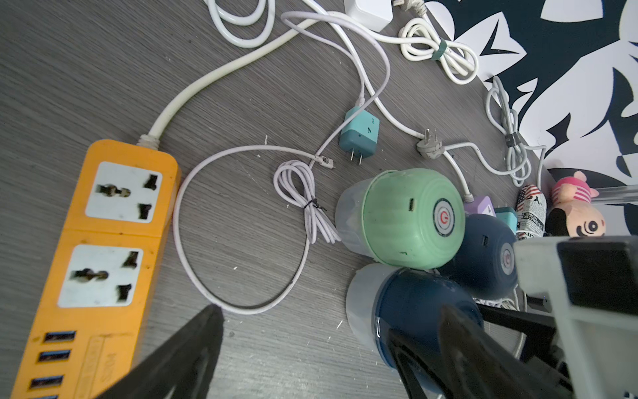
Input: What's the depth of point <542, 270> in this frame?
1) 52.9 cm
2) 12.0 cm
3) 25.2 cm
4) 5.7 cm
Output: 2
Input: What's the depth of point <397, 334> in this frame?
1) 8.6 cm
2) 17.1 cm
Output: 2
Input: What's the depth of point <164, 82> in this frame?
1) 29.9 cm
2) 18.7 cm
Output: 2
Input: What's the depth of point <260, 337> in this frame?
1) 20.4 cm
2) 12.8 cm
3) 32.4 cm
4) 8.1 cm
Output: 1
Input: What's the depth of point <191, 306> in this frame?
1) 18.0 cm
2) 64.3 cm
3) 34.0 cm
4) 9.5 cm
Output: 1
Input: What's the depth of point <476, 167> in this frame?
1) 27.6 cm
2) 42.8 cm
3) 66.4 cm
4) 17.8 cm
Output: 2
